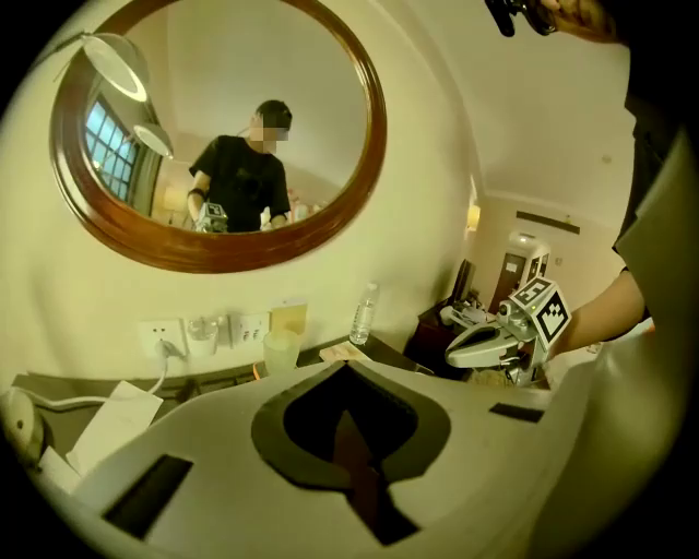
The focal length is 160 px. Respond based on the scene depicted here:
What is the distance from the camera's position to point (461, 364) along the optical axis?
19.0cm

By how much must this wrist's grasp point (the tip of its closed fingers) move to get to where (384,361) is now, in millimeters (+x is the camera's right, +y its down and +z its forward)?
(124, 219, 379)

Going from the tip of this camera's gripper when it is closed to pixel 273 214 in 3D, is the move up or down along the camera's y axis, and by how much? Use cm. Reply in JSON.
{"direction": "up", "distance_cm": 18.1}

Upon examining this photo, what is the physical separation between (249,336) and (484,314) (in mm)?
1620

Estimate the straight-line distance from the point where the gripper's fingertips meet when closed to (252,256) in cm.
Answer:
27.3

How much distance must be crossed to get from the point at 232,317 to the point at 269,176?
301mm

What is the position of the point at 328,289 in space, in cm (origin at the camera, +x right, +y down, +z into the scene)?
(-4.7, 3.6, 48.3)

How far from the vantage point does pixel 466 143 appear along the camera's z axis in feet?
3.917

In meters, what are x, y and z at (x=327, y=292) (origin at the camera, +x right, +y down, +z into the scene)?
(-0.050, 0.042, 0.481)

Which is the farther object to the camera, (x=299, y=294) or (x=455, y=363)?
(x=299, y=294)

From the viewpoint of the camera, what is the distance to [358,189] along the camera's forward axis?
41.7 centimetres

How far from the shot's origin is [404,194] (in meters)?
0.617

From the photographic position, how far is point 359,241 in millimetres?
516

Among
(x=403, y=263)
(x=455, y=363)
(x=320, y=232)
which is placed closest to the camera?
(x=455, y=363)

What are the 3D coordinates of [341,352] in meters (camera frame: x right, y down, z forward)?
(-0.008, 0.226, 0.474)

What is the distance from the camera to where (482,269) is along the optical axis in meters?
2.959

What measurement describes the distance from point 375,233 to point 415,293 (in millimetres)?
623

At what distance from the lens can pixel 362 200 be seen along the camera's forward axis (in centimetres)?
43.5

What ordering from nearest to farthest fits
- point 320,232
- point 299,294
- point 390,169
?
point 320,232, point 299,294, point 390,169

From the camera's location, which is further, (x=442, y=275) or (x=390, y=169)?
(x=442, y=275)

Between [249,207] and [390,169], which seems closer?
[249,207]

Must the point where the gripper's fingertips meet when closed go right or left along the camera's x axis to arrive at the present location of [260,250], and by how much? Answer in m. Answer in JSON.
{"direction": "left", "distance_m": 0.170}

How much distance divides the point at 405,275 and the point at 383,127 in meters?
0.653

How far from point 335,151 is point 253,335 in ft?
1.637

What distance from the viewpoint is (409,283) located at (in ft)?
2.883

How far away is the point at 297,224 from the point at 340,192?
0.488 ft

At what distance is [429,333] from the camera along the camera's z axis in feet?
3.645
